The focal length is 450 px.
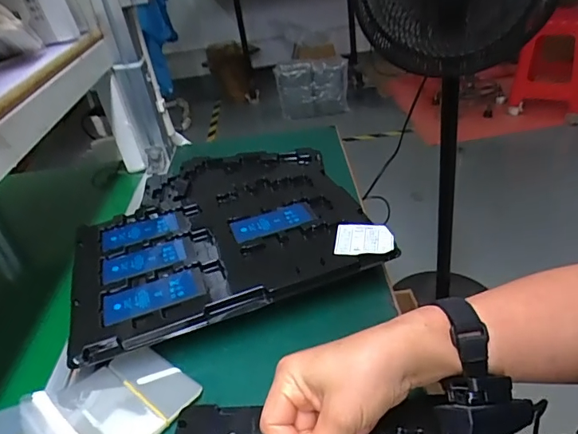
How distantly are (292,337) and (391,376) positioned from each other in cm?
15.9

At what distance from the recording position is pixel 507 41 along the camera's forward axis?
834 mm

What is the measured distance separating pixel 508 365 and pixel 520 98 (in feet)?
7.468

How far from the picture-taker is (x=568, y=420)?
505 millimetres

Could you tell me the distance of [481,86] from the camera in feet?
7.609

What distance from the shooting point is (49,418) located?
14.09 inches

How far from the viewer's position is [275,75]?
245.2 centimetres

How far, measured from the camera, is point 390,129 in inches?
96.35

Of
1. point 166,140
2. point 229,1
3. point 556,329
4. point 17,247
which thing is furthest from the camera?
point 229,1

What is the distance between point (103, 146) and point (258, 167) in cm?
26.4

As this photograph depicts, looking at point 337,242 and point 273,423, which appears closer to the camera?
point 273,423

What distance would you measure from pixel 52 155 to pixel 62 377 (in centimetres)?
49.1

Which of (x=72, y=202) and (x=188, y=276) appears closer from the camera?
(x=188, y=276)

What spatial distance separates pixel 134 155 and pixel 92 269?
0.987 feet

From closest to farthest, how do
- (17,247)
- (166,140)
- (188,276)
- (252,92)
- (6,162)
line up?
(6,162)
(188,276)
(166,140)
(17,247)
(252,92)

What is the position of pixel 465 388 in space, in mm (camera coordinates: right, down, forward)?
(122, 119, 314)

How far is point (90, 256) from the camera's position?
517 mm

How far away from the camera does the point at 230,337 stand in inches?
17.17

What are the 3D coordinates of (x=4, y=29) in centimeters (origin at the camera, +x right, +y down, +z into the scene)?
(-29.4, -19.4, 46.9)

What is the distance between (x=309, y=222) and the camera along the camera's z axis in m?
0.525

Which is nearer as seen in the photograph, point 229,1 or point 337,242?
point 337,242

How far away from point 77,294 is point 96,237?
0.331ft

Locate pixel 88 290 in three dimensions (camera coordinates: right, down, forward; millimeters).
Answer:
(-206, 76, 467)
